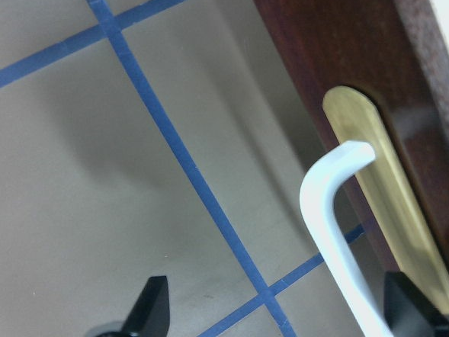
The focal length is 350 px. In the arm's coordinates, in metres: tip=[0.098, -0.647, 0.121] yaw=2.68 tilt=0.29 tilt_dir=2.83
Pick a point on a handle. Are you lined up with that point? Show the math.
Handle: pixel (338, 165)
Spot straight below the gripper: (218, 218)
Gap right in the image ~ 0.022 m
Gap up in the image ~ 0.055 m
Image right, in the arm's axes = (cos(yaw), sin(yaw)) = (cos(2.68), sin(2.68)) = (-0.895, 0.445)
Image up, in the arm's axes = (-sin(yaw), cos(yaw)) = (-0.445, -0.895)
Move = gap right * image right + gap up * image up = 0.022 * (-0.895, 0.445) + 0.055 * (-0.445, -0.895) = (-0.044, -0.039) m
Target = tip + move = (0.098, -0.647) + (-0.044, -0.039) = (0.054, -0.686) m
Distance to move = sqrt((-0.044)**2 + (-0.039)**2) = 0.059 m
Lined up (within 0.02 m)? 0.059 >= 0.02, so no
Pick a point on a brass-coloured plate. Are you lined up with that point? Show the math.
Brass-coloured plate: pixel (354, 119)
Spot straight below the gripper: (218, 218)
Gap right in the image ~ 0.027 m
Gap up in the image ~ 0.073 m
Image right, in the arm's axes = (cos(yaw), sin(yaw)) = (cos(2.68), sin(2.68)) = (-0.895, 0.445)
Image up, in the arm's axes = (-sin(yaw), cos(yaw)) = (-0.445, -0.895)
Move = gap right * image right + gap up * image up = 0.027 * (-0.895, 0.445) + 0.073 * (-0.445, -0.895) = (-0.057, -0.053) m
Target = tip + move = (0.098, -0.647) + (-0.057, -0.053) = (0.041, -0.700) m
Distance to move = sqrt((-0.057)**2 + (-0.053)**2) = 0.078 m
Lined up (within 0.02 m)? 0.078 >= 0.02, so no
